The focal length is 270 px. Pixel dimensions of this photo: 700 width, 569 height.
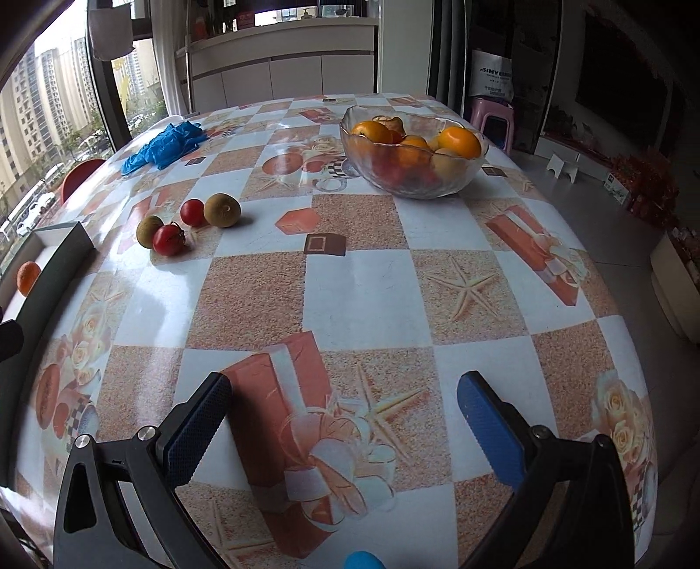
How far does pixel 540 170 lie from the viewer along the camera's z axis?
4.951 feet

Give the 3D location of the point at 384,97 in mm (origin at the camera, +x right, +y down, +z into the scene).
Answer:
(86, -418, 441)

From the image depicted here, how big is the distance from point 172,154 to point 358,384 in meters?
0.379

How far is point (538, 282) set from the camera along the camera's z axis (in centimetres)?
14.5

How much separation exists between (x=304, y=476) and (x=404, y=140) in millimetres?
235

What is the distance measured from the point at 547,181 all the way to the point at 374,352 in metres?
2.148

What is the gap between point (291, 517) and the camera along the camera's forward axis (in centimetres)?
7.9

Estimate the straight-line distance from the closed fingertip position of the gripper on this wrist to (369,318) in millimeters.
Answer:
30

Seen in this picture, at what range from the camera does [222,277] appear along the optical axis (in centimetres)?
15.2

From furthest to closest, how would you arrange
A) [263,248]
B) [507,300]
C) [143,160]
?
[143,160], [263,248], [507,300]

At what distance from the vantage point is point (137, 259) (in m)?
0.167

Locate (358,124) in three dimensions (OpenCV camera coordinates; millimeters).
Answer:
(11, -135, 177)

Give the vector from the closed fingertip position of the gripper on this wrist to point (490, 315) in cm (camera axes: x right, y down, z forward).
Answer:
(8.1, -2.7, 0.5)

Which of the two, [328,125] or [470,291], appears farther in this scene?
[328,125]

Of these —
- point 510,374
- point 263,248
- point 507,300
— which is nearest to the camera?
point 510,374

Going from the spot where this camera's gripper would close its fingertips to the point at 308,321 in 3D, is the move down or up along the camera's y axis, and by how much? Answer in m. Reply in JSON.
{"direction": "up", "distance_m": 0.025}

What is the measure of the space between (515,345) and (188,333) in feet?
0.580

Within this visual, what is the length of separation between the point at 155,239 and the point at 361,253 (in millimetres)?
145

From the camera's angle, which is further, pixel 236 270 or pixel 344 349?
pixel 236 270

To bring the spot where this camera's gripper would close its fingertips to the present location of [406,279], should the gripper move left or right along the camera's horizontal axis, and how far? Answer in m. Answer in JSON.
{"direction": "right", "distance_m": 0.035}

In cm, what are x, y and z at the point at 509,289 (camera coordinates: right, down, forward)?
(10.3, -0.6, 14.4)

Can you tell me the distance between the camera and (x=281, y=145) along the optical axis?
27.4 centimetres

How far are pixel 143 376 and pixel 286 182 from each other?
0.188 metres

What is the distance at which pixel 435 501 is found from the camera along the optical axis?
0.268ft

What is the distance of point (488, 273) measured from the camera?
151 millimetres

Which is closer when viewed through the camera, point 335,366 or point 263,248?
point 335,366

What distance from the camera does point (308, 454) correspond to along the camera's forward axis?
9.6 cm
